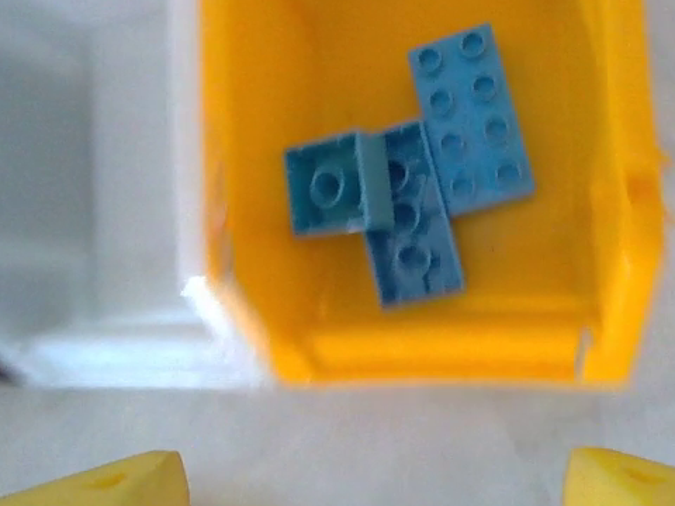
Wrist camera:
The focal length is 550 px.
To have a horizontal scan of the image reach the small teal-blue studded plastic brick at (x=478, y=152) before the blue lego at (x=338, y=180), should it begin at the left or right edge?
A: left
B: right
B

Viewing this photo upside down, on which side of the small teal-blue studded plastic brick at (x=478, y=152) does the blue lego at (x=338, y=180) appear: left or right?
A: left
B: right
B

